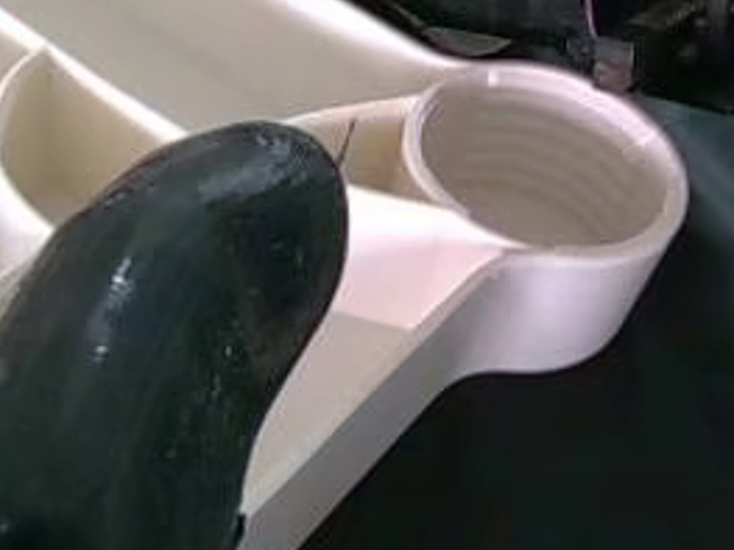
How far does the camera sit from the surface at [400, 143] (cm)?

22.0

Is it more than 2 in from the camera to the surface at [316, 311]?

Yep

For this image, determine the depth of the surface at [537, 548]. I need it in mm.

202

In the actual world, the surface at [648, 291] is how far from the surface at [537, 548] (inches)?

2.8

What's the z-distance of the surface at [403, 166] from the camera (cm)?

21.5

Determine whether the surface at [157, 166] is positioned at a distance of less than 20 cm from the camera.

Yep

